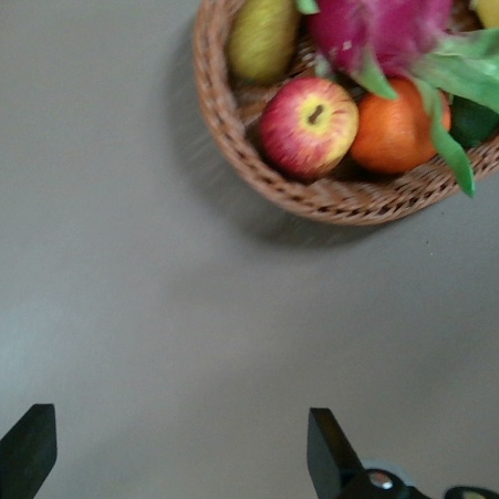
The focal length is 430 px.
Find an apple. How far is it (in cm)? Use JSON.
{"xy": [310, 116], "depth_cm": 30.7}
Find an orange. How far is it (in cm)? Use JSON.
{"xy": [394, 141], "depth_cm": 31.3}
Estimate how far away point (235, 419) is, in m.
0.39
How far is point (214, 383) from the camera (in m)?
0.38
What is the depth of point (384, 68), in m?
0.31
